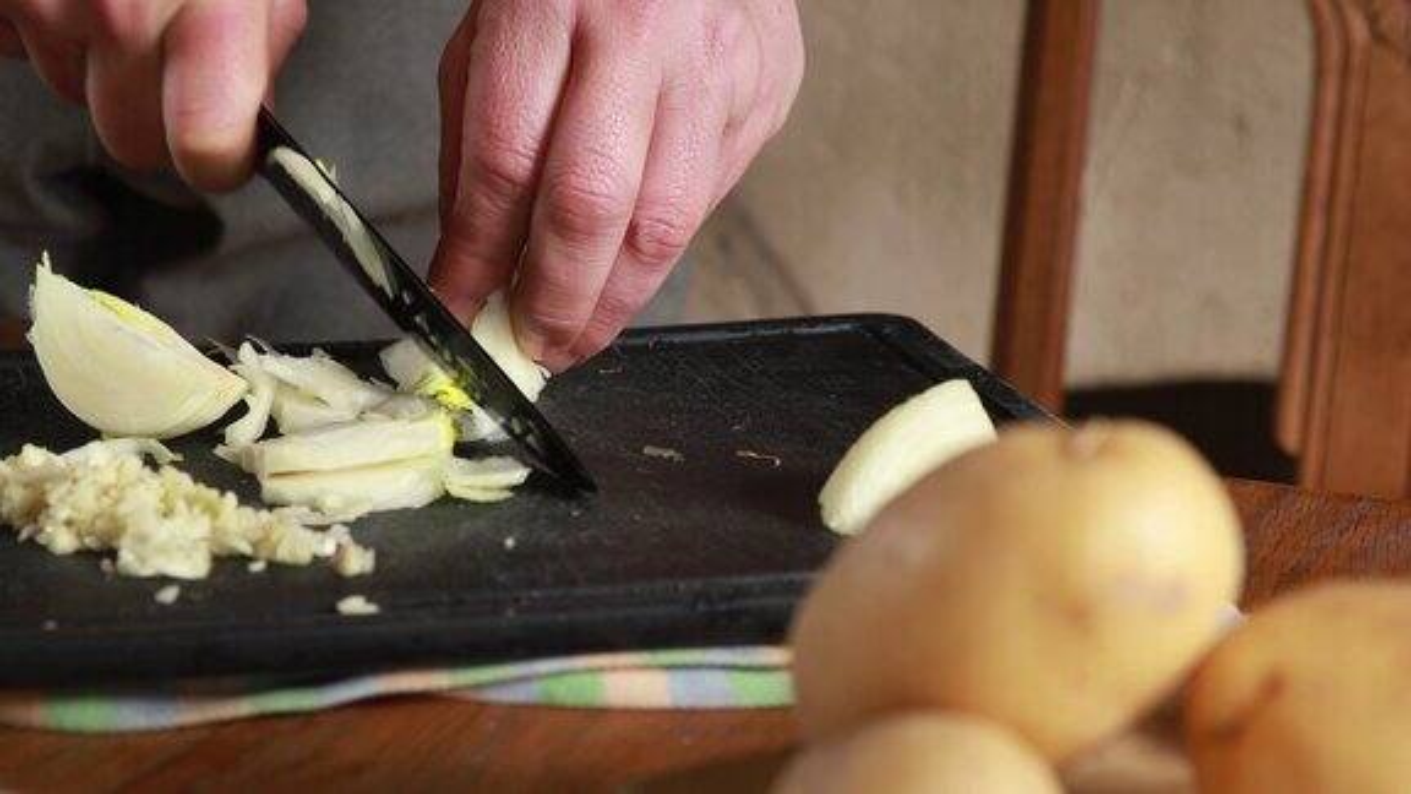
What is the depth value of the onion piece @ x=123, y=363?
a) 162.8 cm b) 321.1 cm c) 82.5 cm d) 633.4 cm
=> c) 82.5 cm
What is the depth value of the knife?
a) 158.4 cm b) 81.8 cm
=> b) 81.8 cm
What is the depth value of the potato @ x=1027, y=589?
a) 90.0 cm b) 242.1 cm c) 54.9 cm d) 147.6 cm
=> c) 54.9 cm
